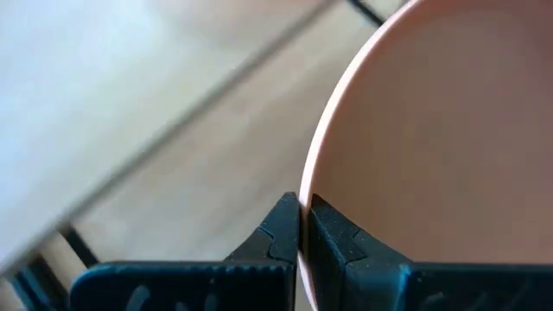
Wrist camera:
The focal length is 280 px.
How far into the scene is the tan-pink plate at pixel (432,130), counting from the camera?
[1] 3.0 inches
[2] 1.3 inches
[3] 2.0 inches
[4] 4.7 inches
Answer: 4
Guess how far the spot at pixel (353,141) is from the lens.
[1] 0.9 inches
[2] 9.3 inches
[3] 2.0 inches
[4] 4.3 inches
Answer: 4
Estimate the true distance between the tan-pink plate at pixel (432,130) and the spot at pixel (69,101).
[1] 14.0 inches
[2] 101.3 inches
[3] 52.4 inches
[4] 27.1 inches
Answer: 1
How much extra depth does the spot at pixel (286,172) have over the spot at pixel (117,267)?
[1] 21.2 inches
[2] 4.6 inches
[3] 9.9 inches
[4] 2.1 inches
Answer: 3
